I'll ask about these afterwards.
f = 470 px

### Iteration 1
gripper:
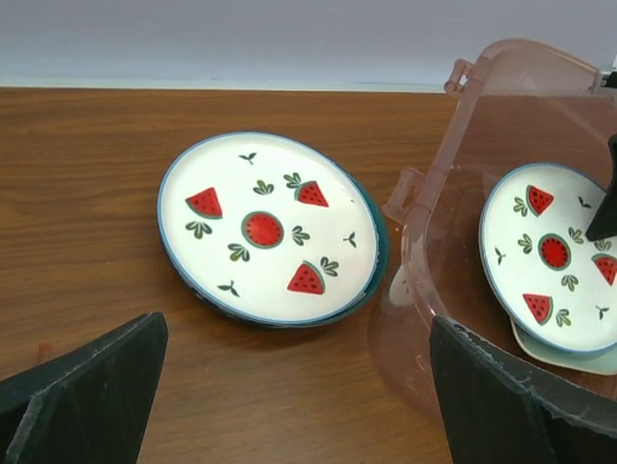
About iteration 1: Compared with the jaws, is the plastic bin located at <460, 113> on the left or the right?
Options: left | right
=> right

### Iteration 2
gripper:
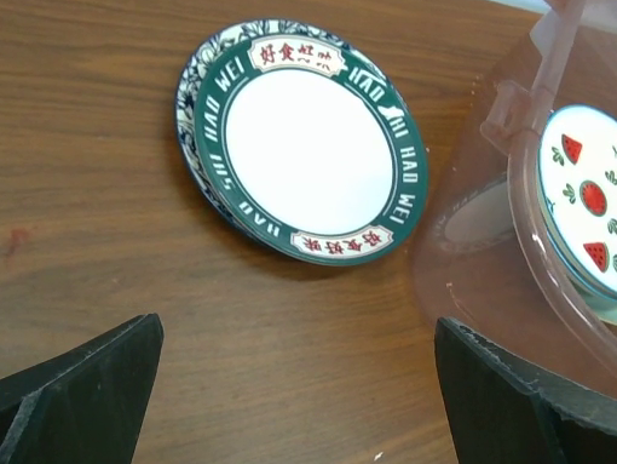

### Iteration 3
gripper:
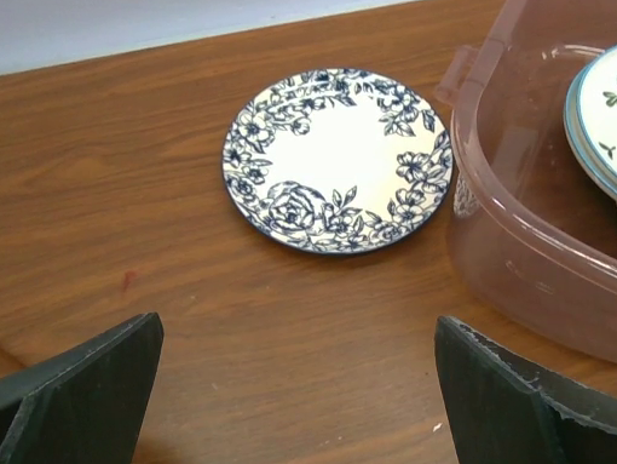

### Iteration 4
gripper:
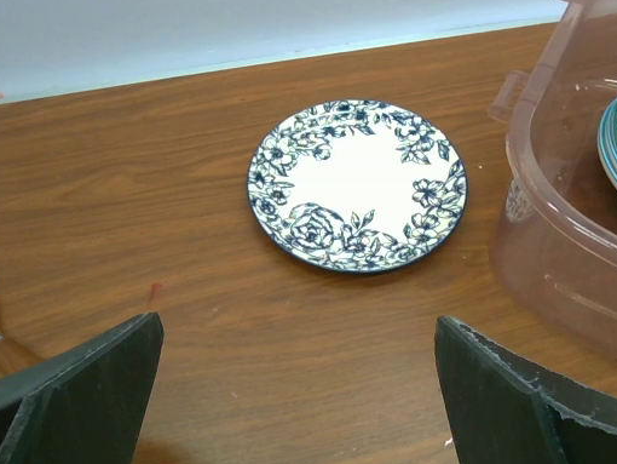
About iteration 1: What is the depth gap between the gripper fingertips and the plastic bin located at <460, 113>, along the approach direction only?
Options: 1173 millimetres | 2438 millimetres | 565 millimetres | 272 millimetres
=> 272 millimetres
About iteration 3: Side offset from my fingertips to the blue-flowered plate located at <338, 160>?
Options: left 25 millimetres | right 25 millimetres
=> right 25 millimetres
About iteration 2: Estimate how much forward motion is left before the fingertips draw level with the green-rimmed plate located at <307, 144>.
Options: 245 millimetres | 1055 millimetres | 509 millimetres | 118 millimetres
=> 245 millimetres
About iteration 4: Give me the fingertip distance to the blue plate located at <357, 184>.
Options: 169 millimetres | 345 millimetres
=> 345 millimetres
